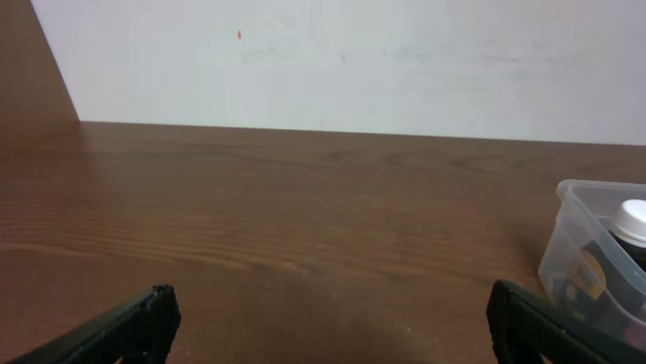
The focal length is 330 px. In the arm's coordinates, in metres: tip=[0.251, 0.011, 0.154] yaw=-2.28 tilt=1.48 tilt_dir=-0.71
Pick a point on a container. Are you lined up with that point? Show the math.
Container: at (593, 279)
Going straight down, the gripper lands: below the image
Gap right in the image ≈ 0.198 m
Gap up in the image ≈ 0.103 m
Image right, in the arm's axes = (cos(yaw), sin(yaw)) = (cos(-2.28), sin(-2.28)) = (-0.651, -0.759)
Image up, in the arm's axes = (-sin(yaw), cos(yaw)) = (0.759, -0.651)
Move = gap right × image right + gap up × image up = 0.198 × (-0.651, -0.759) + 0.103 × (0.759, -0.651) = (-0.051, -0.217) m
Target = tip + move = (0.251, 0.011) + (-0.051, -0.217) = (0.200, -0.206) m
Length of the move = √((-0.051)² + (-0.217)²) = 0.223 m
Lined up (within 0.02 m)? 0.223 ≥ 0.02, so no
